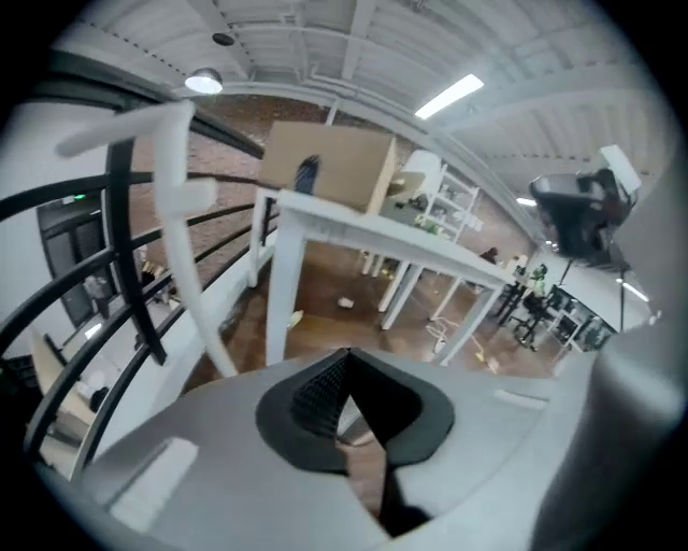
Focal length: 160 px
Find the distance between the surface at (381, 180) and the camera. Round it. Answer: approx. 10 inches
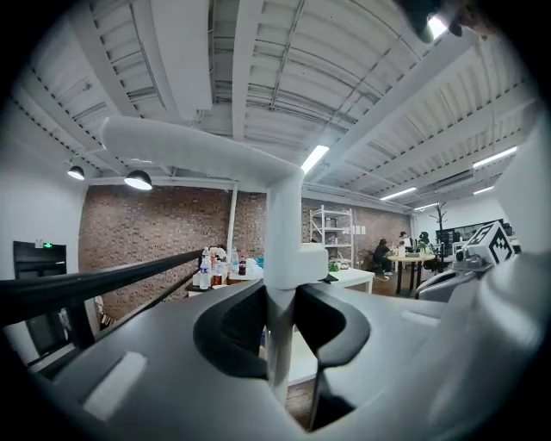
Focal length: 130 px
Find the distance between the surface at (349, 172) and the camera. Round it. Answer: approx. 136 inches
